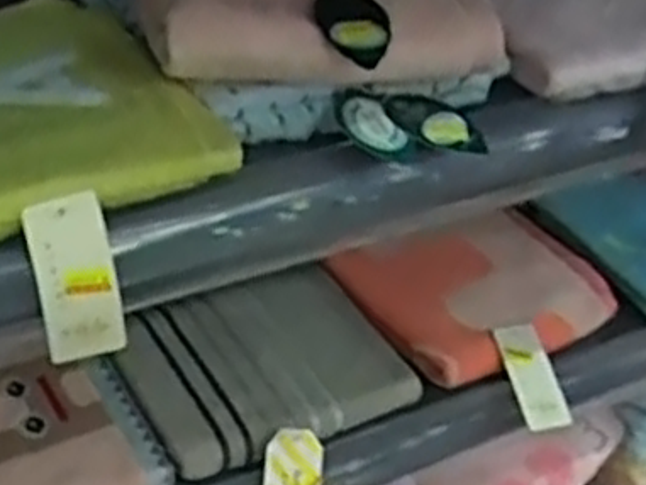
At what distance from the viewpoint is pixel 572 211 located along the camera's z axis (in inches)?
36.12

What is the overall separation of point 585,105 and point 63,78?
0.994 ft

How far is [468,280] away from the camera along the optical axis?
2.795 ft

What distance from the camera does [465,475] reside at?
0.857m

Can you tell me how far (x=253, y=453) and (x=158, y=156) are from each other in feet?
0.866

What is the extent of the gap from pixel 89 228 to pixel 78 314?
1.61 inches

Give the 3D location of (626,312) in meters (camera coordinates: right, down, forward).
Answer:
(0.246, 0.058, 0.878)

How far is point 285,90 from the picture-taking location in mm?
551

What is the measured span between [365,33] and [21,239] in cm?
20.1

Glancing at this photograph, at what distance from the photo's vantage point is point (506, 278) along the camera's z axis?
0.877 metres

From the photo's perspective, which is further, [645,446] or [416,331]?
[645,446]

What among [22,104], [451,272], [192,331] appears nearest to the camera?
[22,104]

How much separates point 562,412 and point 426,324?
0.383 feet

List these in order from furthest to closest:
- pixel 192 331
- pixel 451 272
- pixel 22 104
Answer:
pixel 451 272
pixel 192 331
pixel 22 104

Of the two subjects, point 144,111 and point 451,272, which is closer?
point 144,111

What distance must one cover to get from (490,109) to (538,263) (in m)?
0.296

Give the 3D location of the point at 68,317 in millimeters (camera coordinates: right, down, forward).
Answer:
(-115, 34, 474)

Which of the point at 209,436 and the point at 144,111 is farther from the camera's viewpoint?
the point at 209,436

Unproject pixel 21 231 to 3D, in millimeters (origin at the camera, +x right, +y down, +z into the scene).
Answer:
(-131, -5, 453)

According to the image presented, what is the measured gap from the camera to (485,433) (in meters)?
0.772

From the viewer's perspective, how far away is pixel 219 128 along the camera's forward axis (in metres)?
0.523

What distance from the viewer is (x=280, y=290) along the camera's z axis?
31.11 inches

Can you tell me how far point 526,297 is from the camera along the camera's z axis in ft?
2.848
